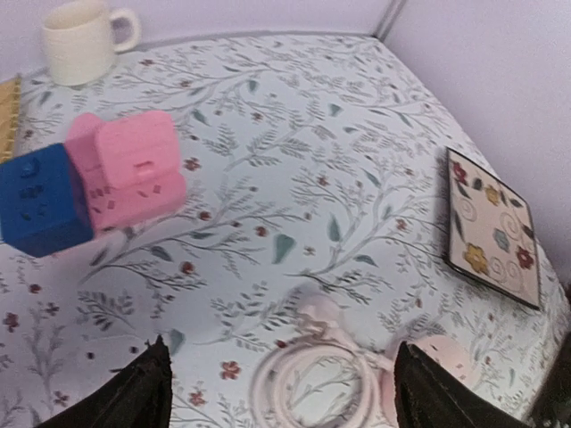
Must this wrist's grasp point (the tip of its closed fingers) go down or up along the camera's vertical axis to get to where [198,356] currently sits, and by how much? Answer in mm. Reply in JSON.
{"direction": "down", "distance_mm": 64}

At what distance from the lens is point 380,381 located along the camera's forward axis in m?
0.240

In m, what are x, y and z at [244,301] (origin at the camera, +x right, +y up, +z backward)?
(-0.032, -0.078, -0.249)

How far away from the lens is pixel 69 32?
245 mm

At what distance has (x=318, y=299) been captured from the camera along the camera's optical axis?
26.7cm

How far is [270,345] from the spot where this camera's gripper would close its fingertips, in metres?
0.155

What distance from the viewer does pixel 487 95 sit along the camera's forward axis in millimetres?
476

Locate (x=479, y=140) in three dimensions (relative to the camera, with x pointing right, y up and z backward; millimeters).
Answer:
(396, 140, -515)

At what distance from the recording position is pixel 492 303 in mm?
320

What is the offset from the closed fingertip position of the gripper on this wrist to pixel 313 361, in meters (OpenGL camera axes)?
(0.026, -0.078, -0.144)

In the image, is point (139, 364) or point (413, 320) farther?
point (413, 320)

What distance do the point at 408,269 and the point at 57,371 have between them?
0.351m

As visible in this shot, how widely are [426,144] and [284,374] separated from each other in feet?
1.267

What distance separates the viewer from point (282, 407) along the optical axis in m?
0.212

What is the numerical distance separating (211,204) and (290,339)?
14.3 cm

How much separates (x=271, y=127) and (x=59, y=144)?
0.789ft

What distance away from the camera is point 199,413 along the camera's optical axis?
193 mm

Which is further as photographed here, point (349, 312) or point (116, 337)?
point (349, 312)

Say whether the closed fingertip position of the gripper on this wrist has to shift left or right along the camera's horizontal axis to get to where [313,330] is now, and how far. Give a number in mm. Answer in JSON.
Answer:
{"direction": "right", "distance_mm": 27}

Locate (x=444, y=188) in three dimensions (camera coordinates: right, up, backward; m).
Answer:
(0.232, 0.031, -0.394)

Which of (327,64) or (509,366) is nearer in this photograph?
(509,366)

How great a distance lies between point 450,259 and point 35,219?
0.387 meters

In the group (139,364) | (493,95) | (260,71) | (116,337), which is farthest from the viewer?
(493,95)

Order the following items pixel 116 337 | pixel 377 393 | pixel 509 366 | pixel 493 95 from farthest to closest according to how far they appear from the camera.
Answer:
pixel 493 95 > pixel 509 366 > pixel 377 393 > pixel 116 337

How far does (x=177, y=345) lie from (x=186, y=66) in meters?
0.348

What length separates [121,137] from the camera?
0.207 metres

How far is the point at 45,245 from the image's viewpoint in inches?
6.78
